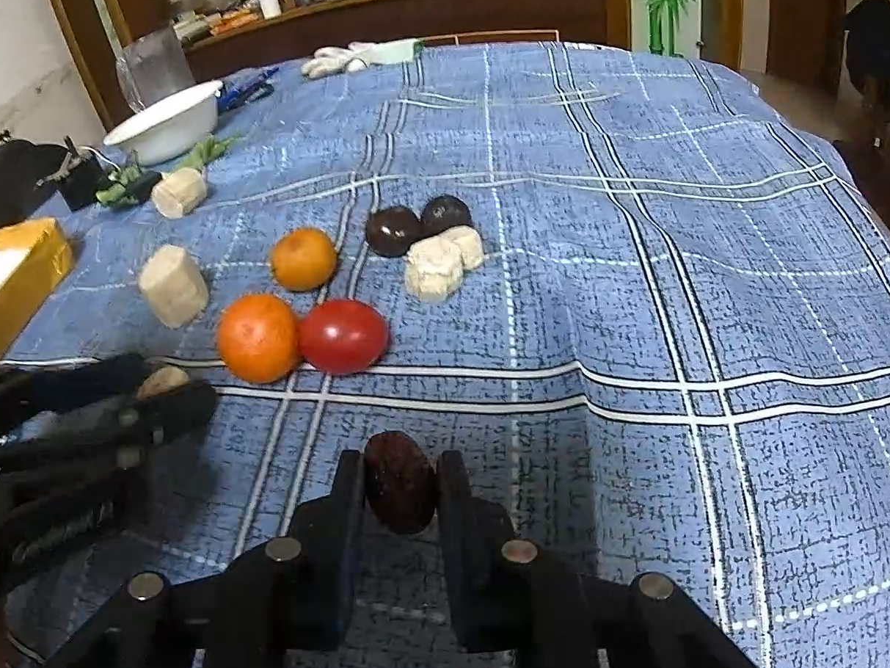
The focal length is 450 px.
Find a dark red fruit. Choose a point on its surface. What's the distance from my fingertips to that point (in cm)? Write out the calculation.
Where the fingertips would meet: pixel (400, 477), depth ≈ 12.9 cm
Dark red fruit: pixel (400, 492), depth ≈ 11.1 cm
Ahead = object depth − fingertip depth = 11.1 − 12.9 = -1.8 cm
Right of the fingertips ≈ 0.0 cm
Down from the fingertips ≈ -0.1 cm
Total distance = √(ahead² + right² + down²) = √((-1.8)² + 0.0² + (-0.1)²) = 1.8 cm
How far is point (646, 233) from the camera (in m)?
0.198
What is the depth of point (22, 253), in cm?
34.6
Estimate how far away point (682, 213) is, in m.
0.205
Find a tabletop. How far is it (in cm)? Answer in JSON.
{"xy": [658, 278], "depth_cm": 17.7}
